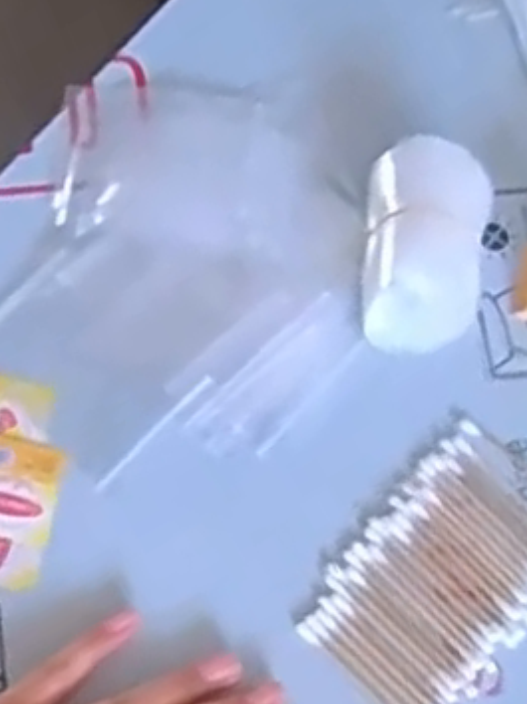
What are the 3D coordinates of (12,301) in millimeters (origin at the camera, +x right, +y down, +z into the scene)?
(-111, -22, 551)

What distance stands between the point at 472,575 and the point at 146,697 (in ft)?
0.480

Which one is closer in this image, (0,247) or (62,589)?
(62,589)

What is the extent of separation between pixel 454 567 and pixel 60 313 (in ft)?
0.663

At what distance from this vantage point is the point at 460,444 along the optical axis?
541 mm

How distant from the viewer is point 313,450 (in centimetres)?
53.3

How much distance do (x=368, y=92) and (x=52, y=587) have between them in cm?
27.9

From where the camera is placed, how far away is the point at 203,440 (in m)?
0.530

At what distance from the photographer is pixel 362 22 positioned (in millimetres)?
633

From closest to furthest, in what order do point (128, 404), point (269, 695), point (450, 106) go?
point (269, 695), point (128, 404), point (450, 106)

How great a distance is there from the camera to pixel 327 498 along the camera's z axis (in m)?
0.526

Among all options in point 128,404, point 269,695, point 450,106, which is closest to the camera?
point 269,695

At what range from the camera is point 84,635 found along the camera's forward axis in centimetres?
48.9

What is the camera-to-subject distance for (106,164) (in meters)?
0.579

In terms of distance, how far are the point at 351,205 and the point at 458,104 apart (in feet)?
0.254

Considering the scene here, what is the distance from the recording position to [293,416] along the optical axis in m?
0.537

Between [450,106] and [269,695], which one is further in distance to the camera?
[450,106]

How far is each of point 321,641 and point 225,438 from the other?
0.313ft

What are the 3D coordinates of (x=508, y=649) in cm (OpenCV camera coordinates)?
(10.0, 12.2, 50.6)

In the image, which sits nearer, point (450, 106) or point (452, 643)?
point (452, 643)

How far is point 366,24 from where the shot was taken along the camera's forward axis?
0.632 m

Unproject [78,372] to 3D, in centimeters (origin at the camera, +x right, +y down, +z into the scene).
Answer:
(-8.0, 0.9, 53.8)

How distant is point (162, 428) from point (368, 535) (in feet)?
0.324
